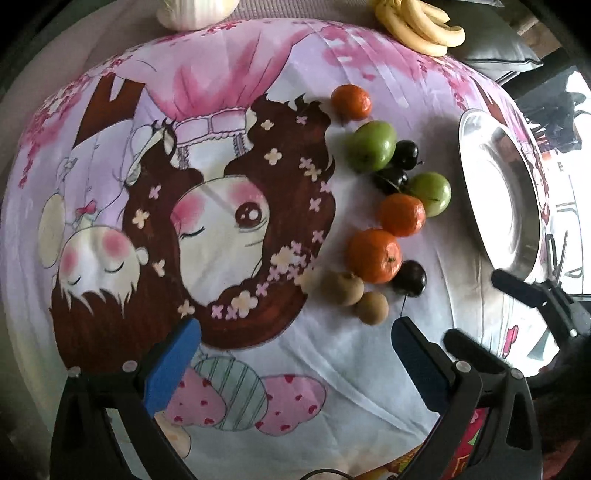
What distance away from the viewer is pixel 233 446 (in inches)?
6.25

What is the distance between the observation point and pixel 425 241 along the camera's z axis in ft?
0.682

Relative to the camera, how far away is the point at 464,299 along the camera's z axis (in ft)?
0.697

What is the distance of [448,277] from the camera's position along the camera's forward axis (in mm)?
210
